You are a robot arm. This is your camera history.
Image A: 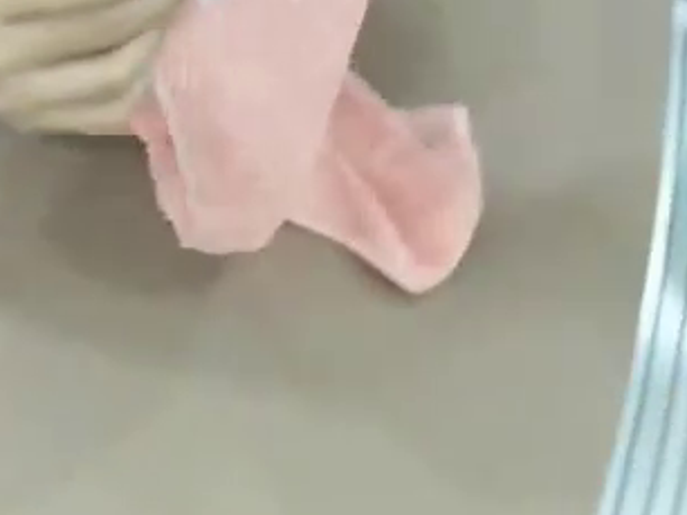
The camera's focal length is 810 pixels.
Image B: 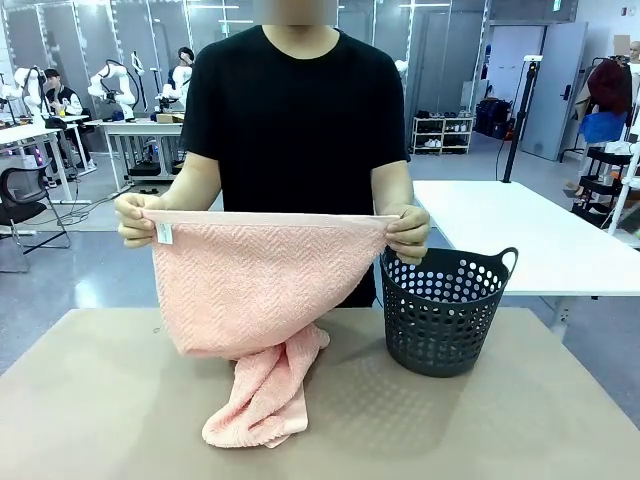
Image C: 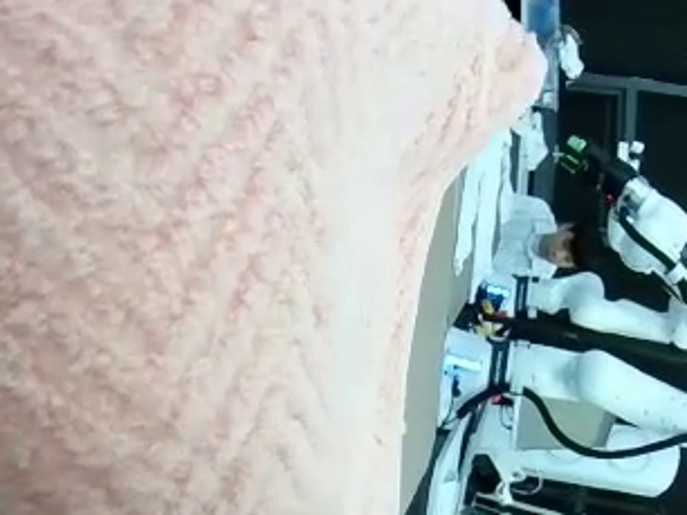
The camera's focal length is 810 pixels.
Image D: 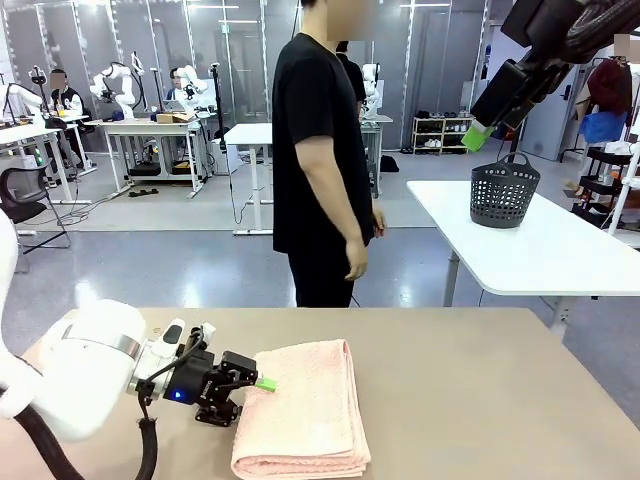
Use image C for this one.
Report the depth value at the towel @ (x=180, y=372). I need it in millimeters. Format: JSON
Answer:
{"estimate_mm": 105}
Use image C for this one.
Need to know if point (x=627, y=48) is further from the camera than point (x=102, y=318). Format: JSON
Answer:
{"estimate": true}
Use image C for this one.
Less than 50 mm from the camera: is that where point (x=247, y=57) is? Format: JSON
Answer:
{"estimate": false}
